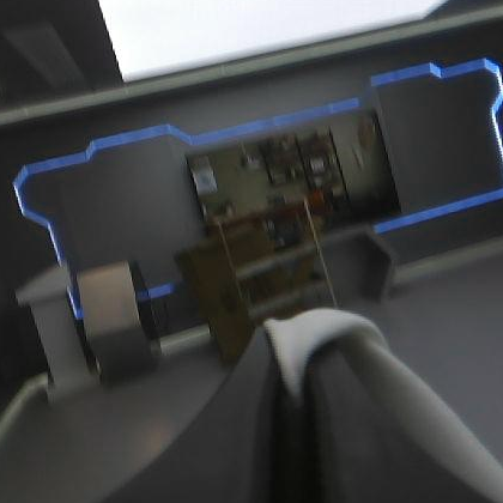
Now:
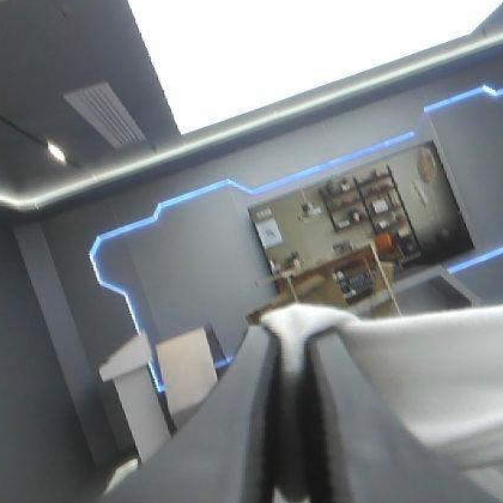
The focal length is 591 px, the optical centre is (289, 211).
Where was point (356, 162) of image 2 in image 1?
[298, 122]
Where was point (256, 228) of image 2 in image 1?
[192, 174]
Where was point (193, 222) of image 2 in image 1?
[127, 160]
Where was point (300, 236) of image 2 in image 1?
[234, 186]
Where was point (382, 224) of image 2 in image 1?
[317, 182]
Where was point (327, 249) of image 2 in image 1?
[260, 200]
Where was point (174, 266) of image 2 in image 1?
[104, 203]
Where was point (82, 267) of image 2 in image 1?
[4, 196]
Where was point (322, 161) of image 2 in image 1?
[265, 112]
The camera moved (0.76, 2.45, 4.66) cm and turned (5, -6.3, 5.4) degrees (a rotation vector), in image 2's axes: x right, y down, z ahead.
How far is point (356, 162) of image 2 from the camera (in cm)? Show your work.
In image 1: (298, 122)
Lens distortion: small
Corrected for the turn = (298, 122) rotated by (-5, 6.3, -5.4) degrees = (357, 170)
Disparity in y = 170 - 162 = 8 px, too small to triangulate
Depth by eye ≈ 611.4 cm
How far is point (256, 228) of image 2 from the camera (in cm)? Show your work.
In image 1: (192, 174)
Lens distortion: small
Corrected for the turn = (192, 174) rotated by (-5, 6.3, -5.4) degrees = (257, 232)
Disparity in y = 232 - 228 = 4 px, too small to triangulate
Depth by eye ≈ 585.2 cm
